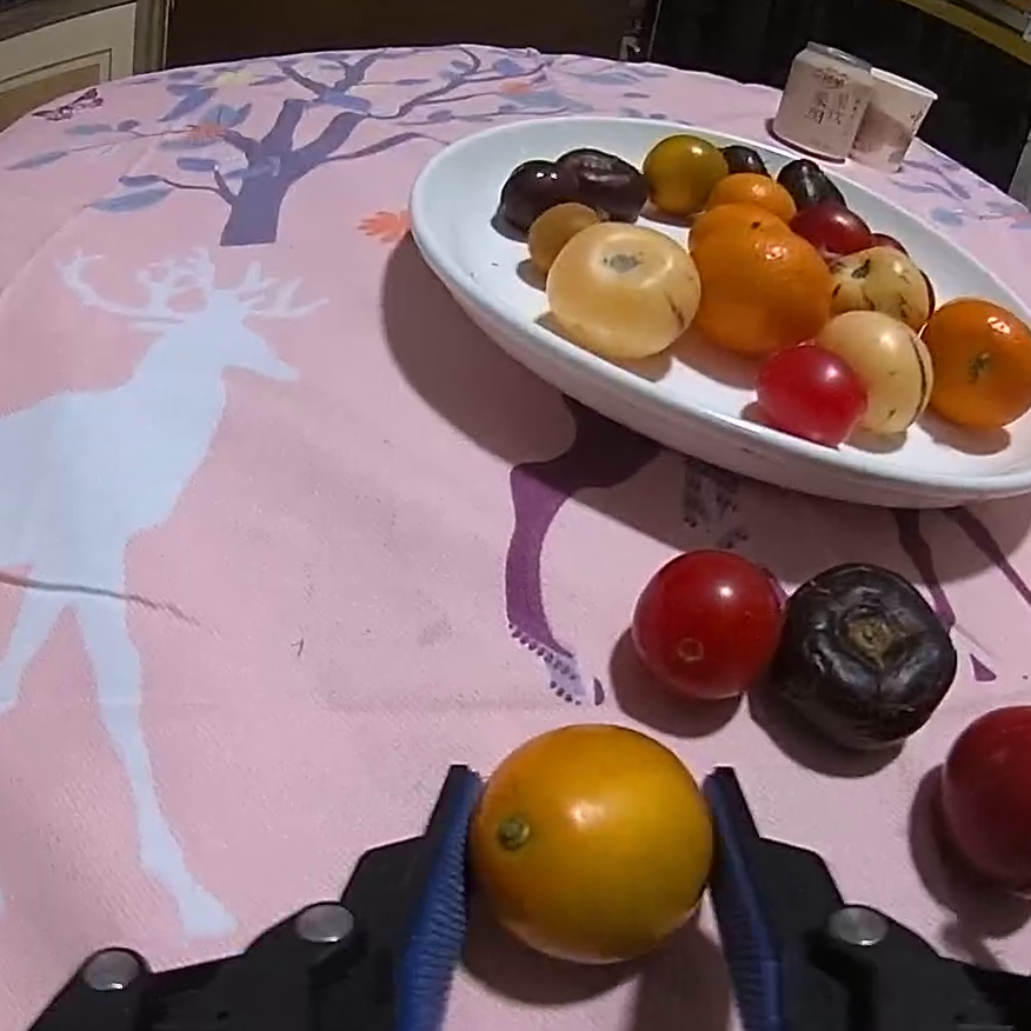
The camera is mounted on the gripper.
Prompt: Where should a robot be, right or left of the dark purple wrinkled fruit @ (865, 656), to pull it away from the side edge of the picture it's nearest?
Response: left

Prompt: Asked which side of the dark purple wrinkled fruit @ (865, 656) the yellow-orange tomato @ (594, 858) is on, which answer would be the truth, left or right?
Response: left

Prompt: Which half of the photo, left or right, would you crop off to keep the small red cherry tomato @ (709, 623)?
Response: left

